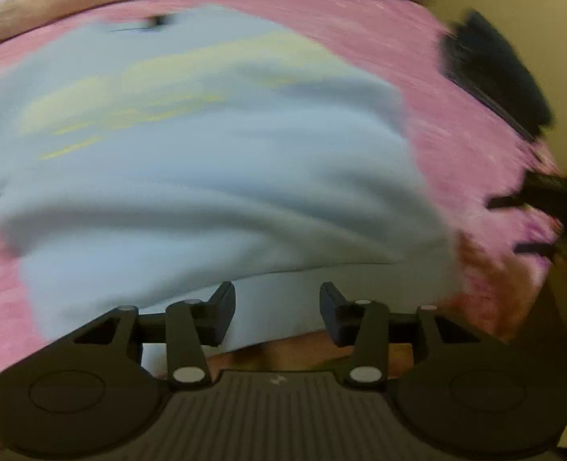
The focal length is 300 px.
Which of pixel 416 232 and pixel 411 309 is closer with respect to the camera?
pixel 411 309

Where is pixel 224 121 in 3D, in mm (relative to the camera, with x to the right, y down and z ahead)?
(-60, -112, 293)

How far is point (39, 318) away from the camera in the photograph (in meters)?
0.17

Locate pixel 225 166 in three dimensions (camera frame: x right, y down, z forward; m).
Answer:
(-0.053, -0.059, 0.270)

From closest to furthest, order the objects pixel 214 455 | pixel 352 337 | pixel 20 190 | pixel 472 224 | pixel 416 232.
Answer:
pixel 214 455
pixel 352 337
pixel 20 190
pixel 416 232
pixel 472 224

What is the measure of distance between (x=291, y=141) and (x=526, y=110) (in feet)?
2.00

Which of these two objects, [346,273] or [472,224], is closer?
[346,273]

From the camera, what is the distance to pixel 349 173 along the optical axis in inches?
11.87

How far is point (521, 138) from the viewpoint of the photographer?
0.51 meters

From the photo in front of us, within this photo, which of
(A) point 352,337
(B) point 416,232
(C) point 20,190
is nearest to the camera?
(A) point 352,337

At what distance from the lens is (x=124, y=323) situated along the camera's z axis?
8.1 centimetres

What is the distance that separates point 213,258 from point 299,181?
11.0cm

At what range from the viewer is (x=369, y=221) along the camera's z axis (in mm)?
285

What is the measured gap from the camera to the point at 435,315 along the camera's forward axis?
8.7cm

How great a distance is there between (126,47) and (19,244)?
286 mm

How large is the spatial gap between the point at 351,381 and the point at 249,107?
0.30m

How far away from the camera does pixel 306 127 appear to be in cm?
31.4

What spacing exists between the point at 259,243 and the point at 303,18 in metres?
0.44

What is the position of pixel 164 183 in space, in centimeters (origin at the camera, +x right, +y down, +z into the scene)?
(-10.4, -4.1, 24.6)

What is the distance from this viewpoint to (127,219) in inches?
8.84

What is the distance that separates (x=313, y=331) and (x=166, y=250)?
132mm

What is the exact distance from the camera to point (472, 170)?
0.38m

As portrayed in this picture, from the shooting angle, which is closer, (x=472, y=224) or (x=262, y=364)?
(x=262, y=364)
